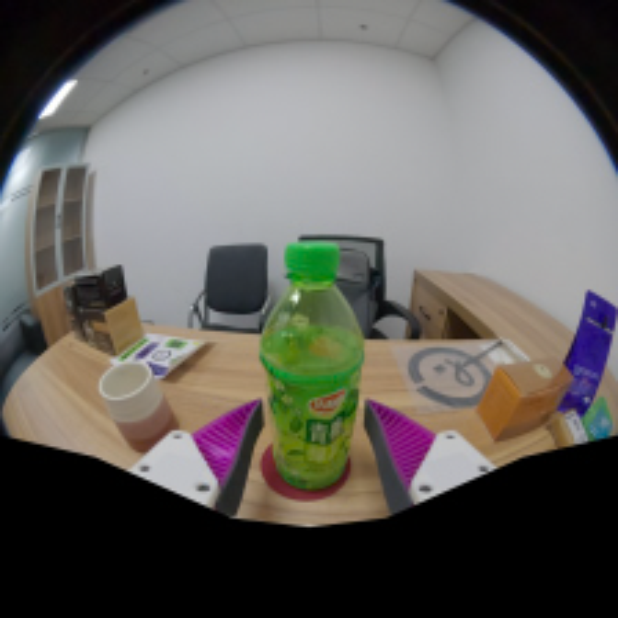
The wooden table at pixel (384, 379) is how far from the camera, in cm? Answer: 33.4 cm
The round grey dish at pixel (451, 365) is how far from the camera, in cm? Answer: 35.0 cm
Point (453, 299) is how far from the camera, in cm? Answer: 70.1 cm
The dark red coaster at pixel (274, 475) is how far from the camera, in cm? Answer: 18.4 cm
The green bottle at pixel (313, 373) is how far from the camera, in cm? Answer: 11.9 cm
